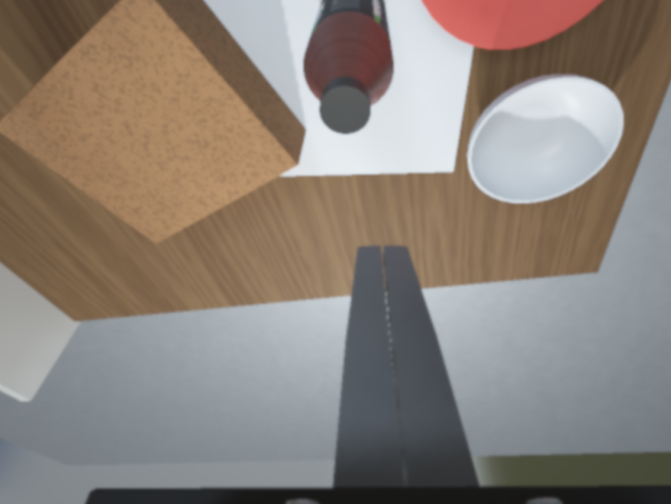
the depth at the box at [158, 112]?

It's about 35.3 cm away.

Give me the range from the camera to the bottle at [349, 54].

Estimated at 21.7 cm.

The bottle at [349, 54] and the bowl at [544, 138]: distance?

I'd say 31.6 cm.

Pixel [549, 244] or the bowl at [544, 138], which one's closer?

The bowl at [544, 138] is in front.

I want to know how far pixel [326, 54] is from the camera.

Its depth is about 22.2 cm.

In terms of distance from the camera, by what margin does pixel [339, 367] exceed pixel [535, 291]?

74.6 cm more distance.

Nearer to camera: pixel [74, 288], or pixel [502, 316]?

Looks like pixel [74, 288].

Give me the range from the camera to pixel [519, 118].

Roughly 40.7 cm.

